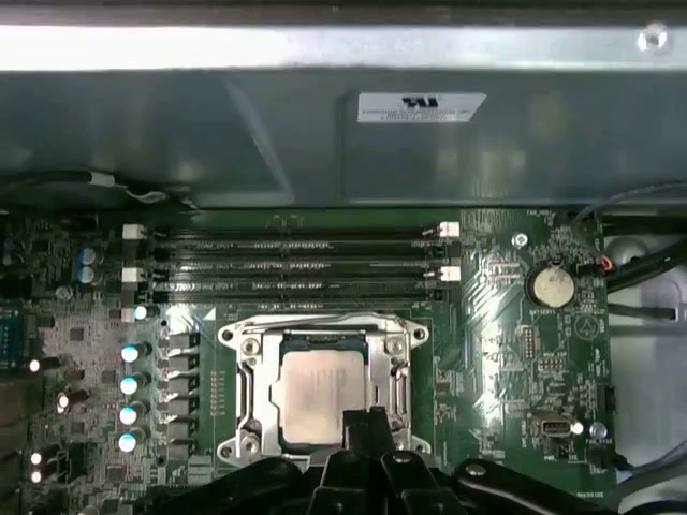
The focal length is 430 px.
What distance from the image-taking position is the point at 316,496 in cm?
8.9

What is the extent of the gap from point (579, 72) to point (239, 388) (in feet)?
0.603

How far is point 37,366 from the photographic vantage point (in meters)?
0.195

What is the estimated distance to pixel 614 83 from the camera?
9.2cm

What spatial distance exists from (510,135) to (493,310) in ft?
0.359

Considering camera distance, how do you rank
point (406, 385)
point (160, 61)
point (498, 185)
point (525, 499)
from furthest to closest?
point (406, 385) → point (498, 185) → point (525, 499) → point (160, 61)

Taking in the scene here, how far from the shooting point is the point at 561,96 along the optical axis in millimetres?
98

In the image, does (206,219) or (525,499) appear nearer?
(525,499)

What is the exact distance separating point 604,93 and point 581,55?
40 millimetres

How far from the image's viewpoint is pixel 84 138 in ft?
0.420

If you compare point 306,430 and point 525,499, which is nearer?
point 525,499

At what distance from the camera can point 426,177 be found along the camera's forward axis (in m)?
0.169

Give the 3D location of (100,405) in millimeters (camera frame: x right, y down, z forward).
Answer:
(-117, 70, 205)

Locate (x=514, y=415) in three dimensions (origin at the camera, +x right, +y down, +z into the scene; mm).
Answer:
(85, 75, 208)

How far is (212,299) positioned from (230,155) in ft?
0.298

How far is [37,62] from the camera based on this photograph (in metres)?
0.065

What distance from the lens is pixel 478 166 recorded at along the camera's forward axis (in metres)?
0.154
